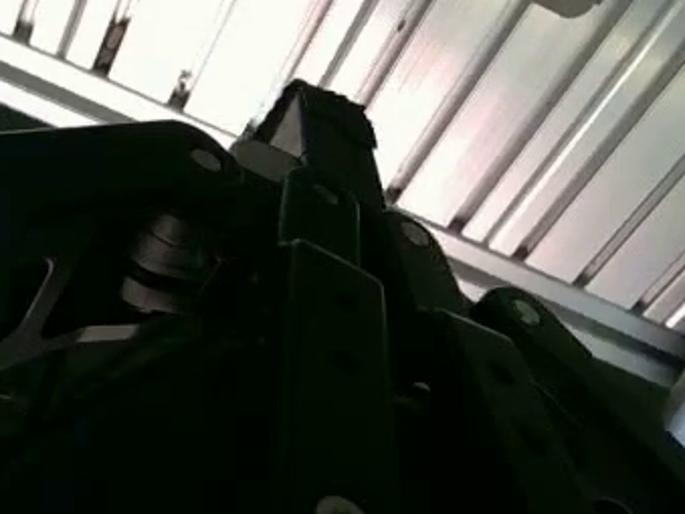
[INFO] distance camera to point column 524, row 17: 37 centimeters
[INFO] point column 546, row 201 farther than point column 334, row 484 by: 36 centimeters
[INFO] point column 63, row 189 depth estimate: 9 centimeters
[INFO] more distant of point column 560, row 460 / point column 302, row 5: point column 302, row 5
